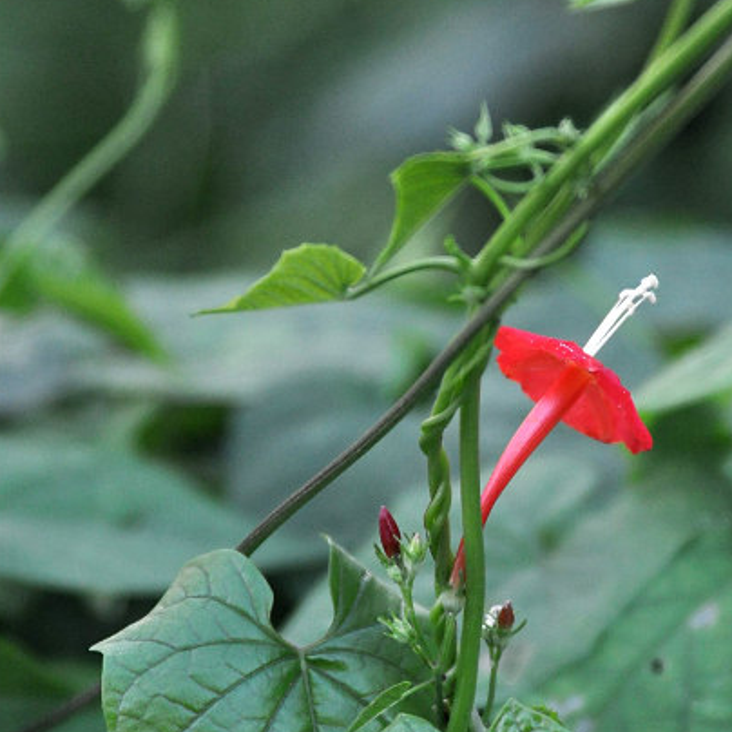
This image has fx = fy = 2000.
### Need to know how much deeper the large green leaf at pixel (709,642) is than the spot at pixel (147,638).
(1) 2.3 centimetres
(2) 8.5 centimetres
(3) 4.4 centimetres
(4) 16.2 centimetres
(2) 8.5 centimetres

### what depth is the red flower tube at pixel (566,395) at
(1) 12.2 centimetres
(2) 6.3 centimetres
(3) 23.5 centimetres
(3) 23.5 centimetres

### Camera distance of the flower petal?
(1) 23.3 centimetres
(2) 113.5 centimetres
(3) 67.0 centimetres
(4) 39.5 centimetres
(1) 23.3 centimetres

